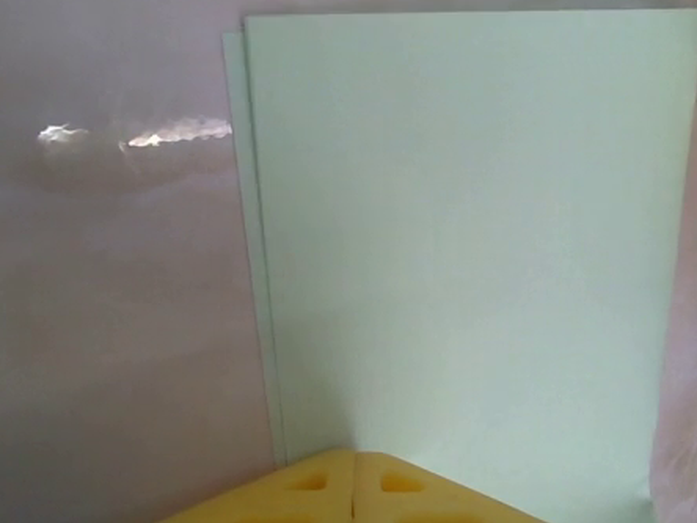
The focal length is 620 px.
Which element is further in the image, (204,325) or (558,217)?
(558,217)

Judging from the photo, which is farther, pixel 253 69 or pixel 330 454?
pixel 330 454

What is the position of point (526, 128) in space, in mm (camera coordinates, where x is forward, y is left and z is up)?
(94, -27, 20)

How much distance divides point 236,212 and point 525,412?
0.233 feet

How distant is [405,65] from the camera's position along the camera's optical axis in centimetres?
7.8

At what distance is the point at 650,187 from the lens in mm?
119

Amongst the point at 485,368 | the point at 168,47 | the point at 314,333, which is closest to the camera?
the point at 168,47

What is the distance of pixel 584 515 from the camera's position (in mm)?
133

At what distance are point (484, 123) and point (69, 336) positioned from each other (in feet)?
0.200

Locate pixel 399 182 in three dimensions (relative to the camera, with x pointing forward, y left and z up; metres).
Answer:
(0.082, -0.007, 0.010)

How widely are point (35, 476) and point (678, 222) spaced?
0.412 feet

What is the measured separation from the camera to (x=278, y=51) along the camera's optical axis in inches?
2.65

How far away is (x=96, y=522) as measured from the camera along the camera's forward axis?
69 millimetres

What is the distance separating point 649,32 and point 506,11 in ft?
0.122

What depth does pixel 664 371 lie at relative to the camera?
14.3 centimetres

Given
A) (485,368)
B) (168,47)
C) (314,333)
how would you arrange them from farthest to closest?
(485,368) → (314,333) → (168,47)

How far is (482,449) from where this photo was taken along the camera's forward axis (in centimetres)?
10.9

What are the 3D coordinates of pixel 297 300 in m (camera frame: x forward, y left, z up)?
(0.078, 0.006, -0.005)

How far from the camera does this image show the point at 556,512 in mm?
127

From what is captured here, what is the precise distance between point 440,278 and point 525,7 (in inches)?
1.60

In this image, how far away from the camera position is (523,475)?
0.389 feet

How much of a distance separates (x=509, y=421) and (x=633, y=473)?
56 mm

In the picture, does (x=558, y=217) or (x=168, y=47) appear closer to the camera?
(x=168, y=47)
